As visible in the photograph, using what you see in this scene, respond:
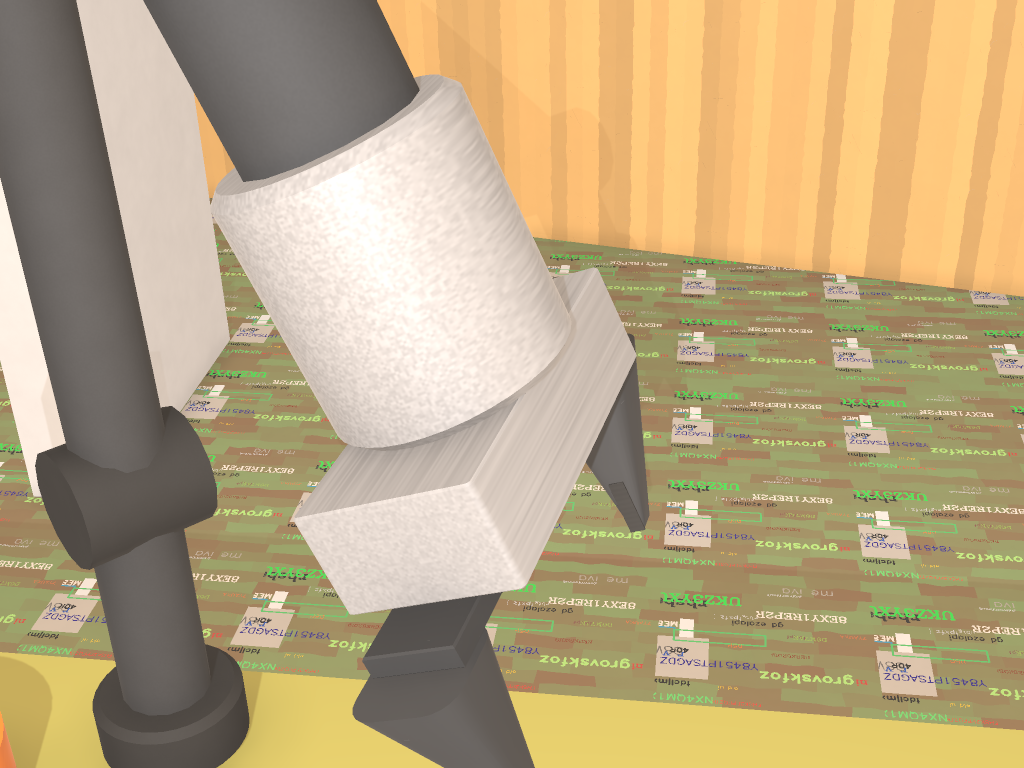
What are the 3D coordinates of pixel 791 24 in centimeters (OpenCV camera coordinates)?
(55.5, -71.4, 266.2)

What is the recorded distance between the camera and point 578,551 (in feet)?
6.696

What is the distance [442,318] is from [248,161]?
0.052 metres

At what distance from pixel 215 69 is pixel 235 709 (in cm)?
47.3

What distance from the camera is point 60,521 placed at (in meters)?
0.617

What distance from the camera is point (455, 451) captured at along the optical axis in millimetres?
288

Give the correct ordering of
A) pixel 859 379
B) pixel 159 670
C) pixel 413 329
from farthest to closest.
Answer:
pixel 859 379 → pixel 159 670 → pixel 413 329

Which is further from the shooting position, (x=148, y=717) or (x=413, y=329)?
(x=148, y=717)

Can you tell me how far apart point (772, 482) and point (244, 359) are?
105.8 cm

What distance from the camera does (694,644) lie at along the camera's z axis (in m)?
1.848

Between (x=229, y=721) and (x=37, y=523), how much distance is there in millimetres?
1596

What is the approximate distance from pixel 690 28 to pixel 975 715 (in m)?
1.556

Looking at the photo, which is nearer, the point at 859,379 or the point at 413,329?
the point at 413,329

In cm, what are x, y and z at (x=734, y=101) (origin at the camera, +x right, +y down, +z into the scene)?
(46.1, -58.6, 277.7)

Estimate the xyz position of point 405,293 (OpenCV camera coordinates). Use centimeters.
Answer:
(-2.2, -1.9, 27.9)

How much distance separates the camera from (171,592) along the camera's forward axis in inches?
25.06

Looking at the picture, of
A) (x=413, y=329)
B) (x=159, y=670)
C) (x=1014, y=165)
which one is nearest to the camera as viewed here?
(x=413, y=329)

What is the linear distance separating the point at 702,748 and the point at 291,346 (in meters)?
0.454

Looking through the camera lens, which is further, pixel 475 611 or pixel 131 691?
pixel 131 691

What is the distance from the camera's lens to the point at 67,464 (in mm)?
591

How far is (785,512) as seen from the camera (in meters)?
2.115

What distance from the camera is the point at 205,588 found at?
78.21 inches

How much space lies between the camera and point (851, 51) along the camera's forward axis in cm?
264.6
